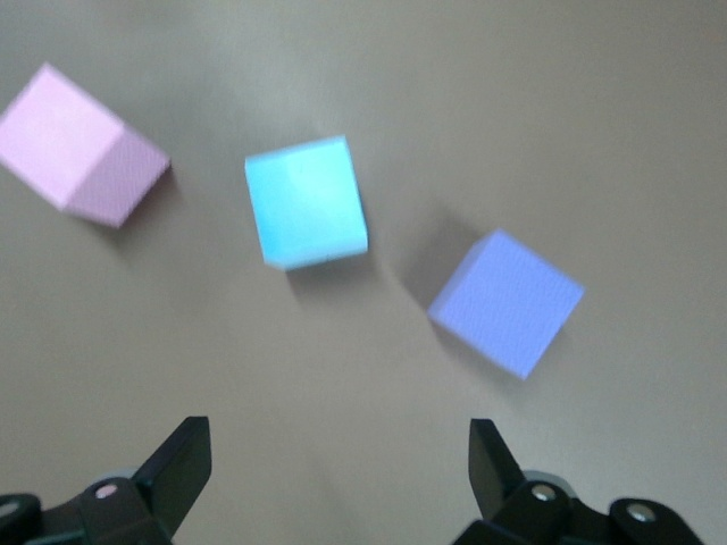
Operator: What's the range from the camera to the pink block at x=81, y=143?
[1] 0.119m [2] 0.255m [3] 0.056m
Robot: [2]
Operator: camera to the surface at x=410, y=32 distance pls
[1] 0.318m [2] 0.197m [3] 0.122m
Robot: [1]
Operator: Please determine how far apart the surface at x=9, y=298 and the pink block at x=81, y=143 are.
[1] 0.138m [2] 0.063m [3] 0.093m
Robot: [1]
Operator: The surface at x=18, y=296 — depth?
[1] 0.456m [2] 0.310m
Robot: [2]
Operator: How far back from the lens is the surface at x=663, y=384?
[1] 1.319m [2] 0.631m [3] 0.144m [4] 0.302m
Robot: [4]
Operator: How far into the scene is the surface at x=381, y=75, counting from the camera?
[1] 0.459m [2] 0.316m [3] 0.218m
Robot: [2]
